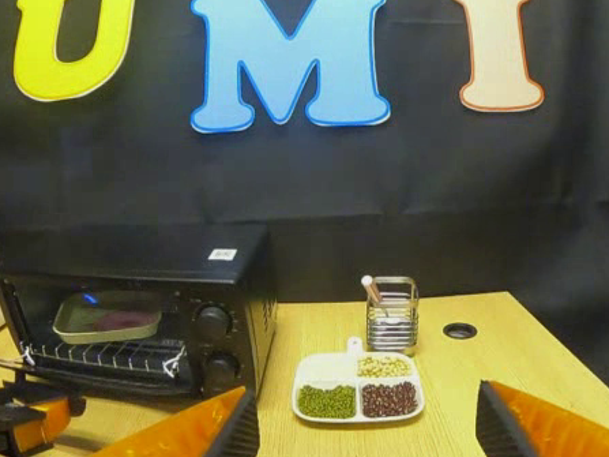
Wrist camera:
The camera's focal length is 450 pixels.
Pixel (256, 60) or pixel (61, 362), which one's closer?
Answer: pixel (61, 362)
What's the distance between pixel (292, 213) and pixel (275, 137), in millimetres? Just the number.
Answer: 147
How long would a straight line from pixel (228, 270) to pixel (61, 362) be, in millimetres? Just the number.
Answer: 273
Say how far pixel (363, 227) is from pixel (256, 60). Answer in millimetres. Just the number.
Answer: 367
